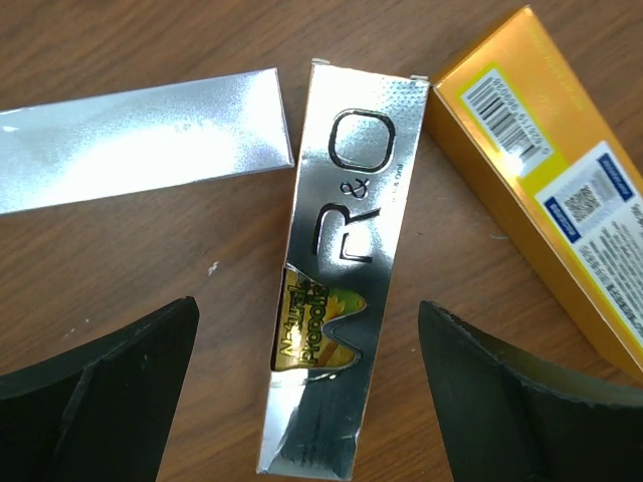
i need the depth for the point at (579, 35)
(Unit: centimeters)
18.9
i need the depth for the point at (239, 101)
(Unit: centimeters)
14.6
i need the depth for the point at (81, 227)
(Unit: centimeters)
19.5
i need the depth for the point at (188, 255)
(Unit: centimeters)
20.2
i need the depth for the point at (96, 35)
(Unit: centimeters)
17.7
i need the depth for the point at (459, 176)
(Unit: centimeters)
20.1
